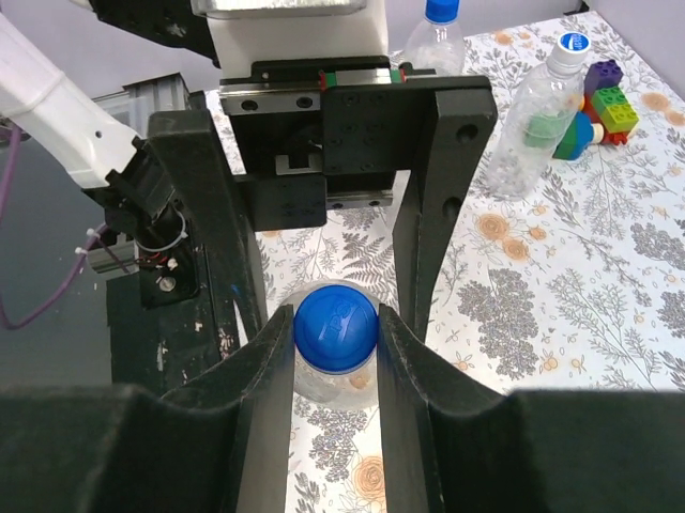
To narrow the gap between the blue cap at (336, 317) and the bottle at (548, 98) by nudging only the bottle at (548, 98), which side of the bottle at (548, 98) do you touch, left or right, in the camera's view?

Right

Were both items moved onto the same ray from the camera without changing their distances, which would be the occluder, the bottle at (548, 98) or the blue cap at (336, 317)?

The blue cap

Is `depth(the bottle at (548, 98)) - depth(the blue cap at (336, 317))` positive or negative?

Positive

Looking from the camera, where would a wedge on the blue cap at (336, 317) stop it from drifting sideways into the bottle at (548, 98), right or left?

Right

